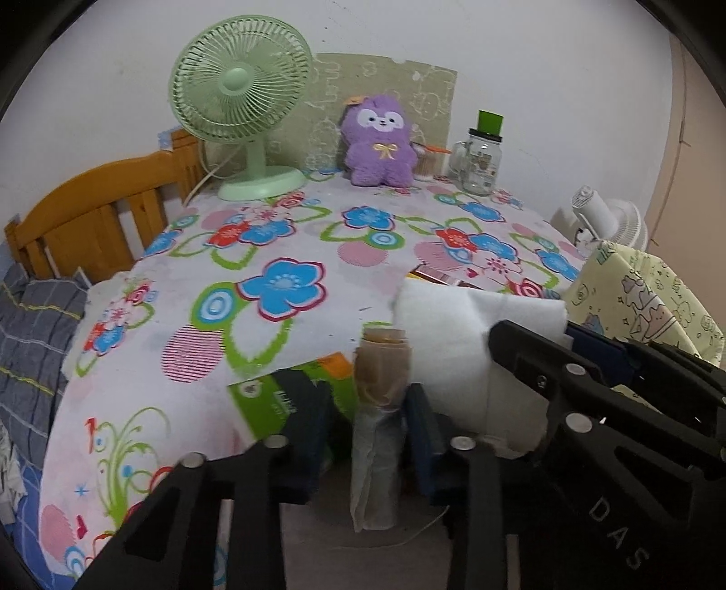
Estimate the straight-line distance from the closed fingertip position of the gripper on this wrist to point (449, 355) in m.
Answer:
0.043

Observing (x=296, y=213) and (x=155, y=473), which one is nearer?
(x=155, y=473)

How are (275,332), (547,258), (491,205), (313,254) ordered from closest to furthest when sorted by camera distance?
(275,332) → (313,254) → (547,258) → (491,205)

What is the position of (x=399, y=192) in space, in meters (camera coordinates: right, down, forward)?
(0.059, -0.225, 0.467)

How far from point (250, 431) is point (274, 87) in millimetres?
411

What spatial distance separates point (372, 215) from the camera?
1.231 ft

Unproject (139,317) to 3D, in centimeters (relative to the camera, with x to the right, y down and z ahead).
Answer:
(-21.9, 0.0, 20.4)

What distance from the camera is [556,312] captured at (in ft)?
0.354

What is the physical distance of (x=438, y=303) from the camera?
12.7 centimetres

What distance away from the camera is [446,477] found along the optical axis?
6.4 centimetres

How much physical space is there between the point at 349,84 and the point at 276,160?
0.777ft

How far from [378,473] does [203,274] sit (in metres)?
0.258

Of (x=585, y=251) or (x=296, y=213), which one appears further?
(x=585, y=251)

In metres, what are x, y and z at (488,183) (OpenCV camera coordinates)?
(0.253, -0.277, 0.491)

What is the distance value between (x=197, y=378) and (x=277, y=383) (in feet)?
0.293

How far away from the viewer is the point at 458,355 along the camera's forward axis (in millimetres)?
119

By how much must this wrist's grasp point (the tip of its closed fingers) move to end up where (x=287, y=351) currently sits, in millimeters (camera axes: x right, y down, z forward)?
(-56, -10, 64)

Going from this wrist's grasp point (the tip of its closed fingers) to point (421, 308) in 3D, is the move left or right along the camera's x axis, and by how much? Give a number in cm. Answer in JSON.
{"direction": "right", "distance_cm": 2.6}

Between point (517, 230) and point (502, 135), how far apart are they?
36.8 centimetres

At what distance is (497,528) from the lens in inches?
1.62

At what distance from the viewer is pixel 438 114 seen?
504 mm

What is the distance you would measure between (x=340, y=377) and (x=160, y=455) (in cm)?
12.9

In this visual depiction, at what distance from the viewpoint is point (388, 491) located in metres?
0.101

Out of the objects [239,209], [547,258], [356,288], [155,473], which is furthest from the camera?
[239,209]

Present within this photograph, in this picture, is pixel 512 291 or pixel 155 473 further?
pixel 512 291

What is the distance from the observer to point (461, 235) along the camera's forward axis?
35.3 centimetres

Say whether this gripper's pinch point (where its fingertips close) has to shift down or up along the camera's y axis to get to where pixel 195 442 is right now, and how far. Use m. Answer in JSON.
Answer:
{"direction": "down", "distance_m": 0.042}
